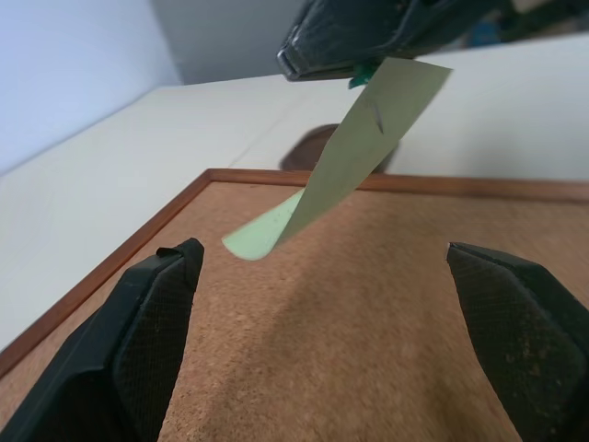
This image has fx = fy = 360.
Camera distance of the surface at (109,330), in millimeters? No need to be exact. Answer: 62 millimetres
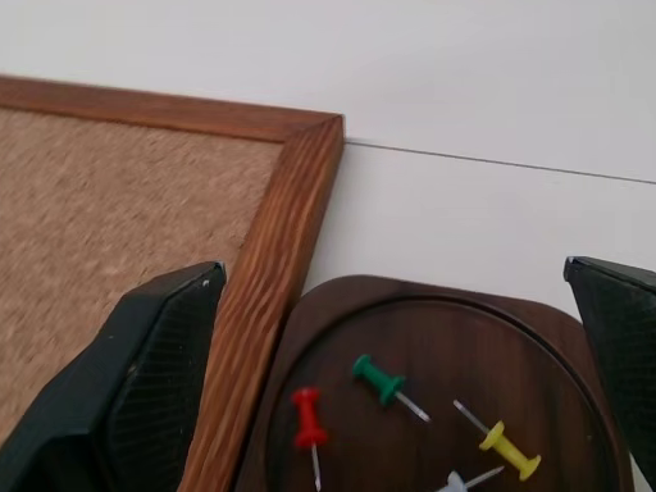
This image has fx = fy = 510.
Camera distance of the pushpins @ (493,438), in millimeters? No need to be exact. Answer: 126 millimetres
